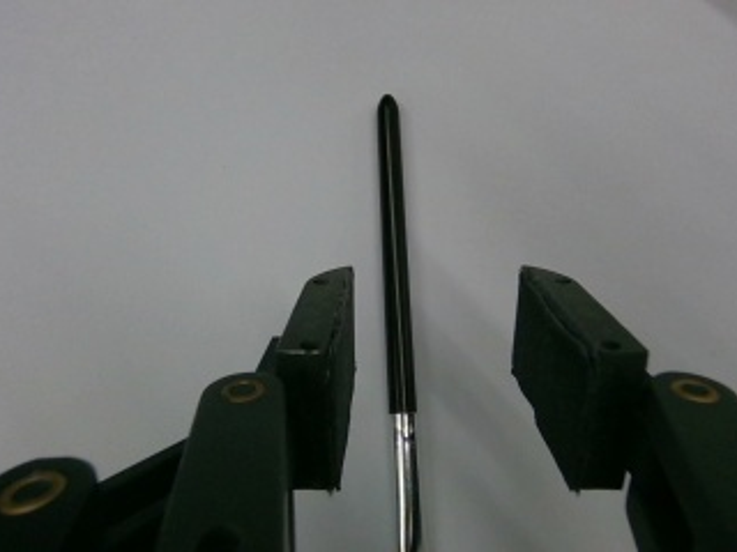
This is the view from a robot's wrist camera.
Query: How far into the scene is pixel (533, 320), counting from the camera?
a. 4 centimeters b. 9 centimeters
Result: b.
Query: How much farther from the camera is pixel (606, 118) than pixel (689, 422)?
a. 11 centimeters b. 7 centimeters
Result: a.
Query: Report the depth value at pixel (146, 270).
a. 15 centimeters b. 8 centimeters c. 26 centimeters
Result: a.
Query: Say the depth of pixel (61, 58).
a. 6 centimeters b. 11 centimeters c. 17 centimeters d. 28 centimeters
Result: c.
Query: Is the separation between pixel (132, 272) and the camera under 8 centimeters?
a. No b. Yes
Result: a.
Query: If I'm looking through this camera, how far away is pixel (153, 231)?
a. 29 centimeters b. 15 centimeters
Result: b.
